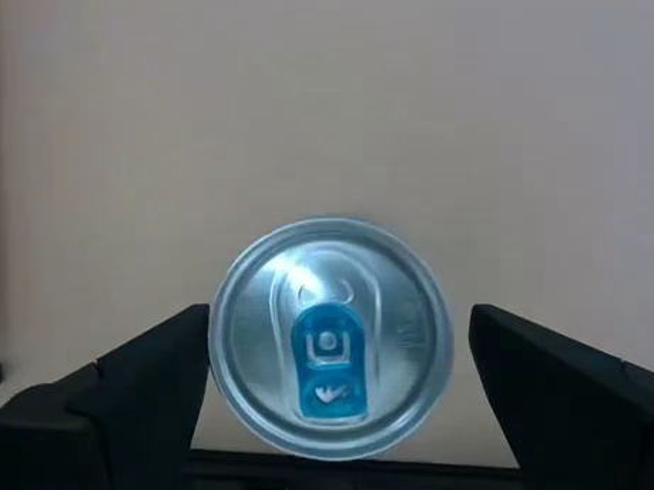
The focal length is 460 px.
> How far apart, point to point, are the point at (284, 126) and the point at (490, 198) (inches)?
about 4 inches
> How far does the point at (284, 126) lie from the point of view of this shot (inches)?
about 9 inches
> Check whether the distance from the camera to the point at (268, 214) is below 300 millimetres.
yes
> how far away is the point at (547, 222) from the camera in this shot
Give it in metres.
about 0.24 metres
